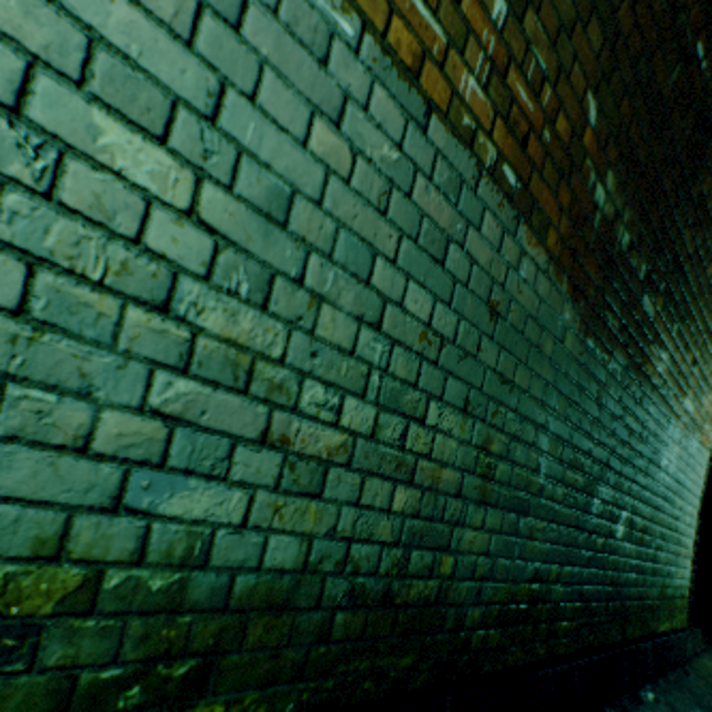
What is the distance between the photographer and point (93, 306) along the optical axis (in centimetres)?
124

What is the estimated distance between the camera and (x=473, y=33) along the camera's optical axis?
6.88ft

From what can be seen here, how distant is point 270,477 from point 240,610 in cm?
30

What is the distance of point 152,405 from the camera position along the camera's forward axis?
4.35 ft

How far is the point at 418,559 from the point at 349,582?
1.11 feet

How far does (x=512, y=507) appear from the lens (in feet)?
8.51

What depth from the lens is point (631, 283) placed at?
138 inches

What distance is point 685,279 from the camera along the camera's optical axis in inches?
167

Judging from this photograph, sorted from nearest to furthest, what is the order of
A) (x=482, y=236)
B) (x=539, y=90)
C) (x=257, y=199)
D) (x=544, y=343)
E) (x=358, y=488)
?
(x=257, y=199), (x=358, y=488), (x=482, y=236), (x=539, y=90), (x=544, y=343)

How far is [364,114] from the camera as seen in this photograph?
1.76 m

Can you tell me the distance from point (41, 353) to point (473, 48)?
1.53 meters

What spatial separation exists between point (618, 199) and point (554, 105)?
82cm

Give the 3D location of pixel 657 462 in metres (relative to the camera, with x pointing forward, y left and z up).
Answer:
(4.41, -2.08, -0.73)

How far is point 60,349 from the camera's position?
1.20 metres

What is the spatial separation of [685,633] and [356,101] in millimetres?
5563

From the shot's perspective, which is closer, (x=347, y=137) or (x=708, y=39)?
(x=347, y=137)

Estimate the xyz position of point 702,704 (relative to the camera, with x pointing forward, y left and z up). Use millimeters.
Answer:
(4311, -2482, -2502)

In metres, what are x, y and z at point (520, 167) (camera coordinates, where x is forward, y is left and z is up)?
(2.41, -0.57, 0.63)

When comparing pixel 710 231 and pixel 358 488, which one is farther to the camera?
pixel 710 231

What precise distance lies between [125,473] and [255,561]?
397mm

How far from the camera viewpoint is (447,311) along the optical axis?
2119mm

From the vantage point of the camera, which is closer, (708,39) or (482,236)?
(482,236)

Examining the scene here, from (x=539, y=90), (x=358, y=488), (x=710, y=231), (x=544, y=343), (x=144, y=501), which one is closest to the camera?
(x=144, y=501)
